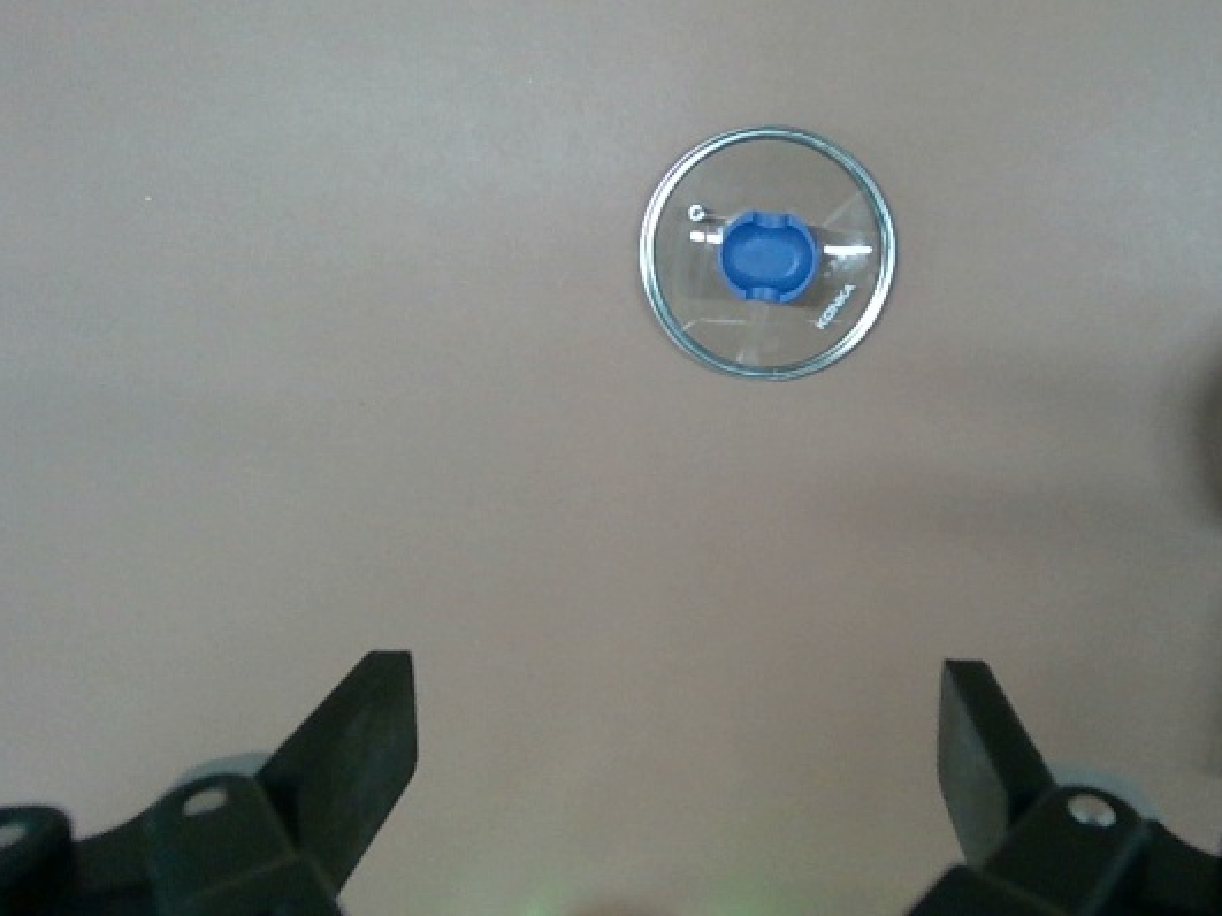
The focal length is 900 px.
Hey, how wide's the blue knob (cm)? Format: JSON

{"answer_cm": 5.9}

